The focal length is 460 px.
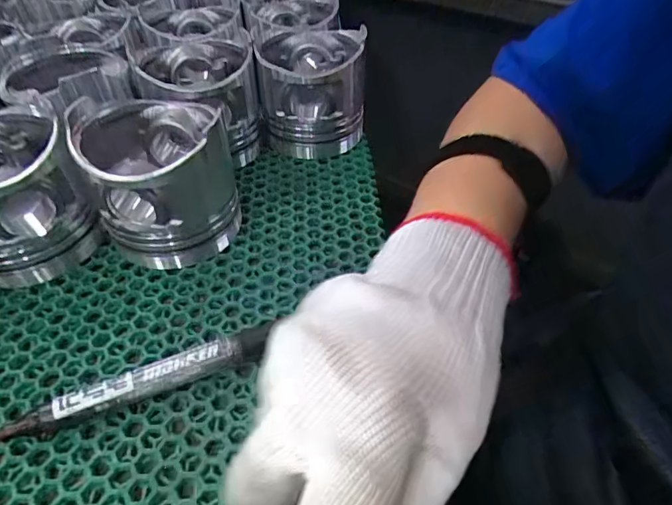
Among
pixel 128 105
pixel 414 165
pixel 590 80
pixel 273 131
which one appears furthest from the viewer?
pixel 414 165

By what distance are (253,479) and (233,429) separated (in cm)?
10.6

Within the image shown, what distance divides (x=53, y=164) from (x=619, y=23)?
1.047ft

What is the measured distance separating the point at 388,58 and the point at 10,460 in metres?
0.765

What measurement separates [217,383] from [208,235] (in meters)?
0.098

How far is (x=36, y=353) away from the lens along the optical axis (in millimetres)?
260

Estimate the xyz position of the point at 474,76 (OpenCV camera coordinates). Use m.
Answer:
(0.309, -0.392, 1.029)

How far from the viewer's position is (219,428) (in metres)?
0.234

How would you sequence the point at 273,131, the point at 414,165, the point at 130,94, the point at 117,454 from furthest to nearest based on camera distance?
the point at 414,165 → the point at 273,131 → the point at 130,94 → the point at 117,454

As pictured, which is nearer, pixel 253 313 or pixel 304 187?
pixel 253 313

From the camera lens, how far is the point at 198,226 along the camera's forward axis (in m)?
0.292

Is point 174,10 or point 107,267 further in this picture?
point 174,10

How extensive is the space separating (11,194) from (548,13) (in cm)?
117.8

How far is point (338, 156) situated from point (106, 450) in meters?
0.270

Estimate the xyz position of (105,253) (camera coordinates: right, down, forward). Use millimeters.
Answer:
(-157, 1, 314)

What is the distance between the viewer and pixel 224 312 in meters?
0.280

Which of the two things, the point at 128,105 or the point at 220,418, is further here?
the point at 128,105

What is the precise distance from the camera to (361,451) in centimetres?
12.6

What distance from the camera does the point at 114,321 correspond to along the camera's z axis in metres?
0.276

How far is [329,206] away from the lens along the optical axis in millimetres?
353

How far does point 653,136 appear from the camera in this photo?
24.1cm

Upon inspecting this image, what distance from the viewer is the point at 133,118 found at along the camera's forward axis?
12.14 inches

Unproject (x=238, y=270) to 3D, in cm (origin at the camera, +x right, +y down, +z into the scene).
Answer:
(-6.4, 1.2, 30.5)
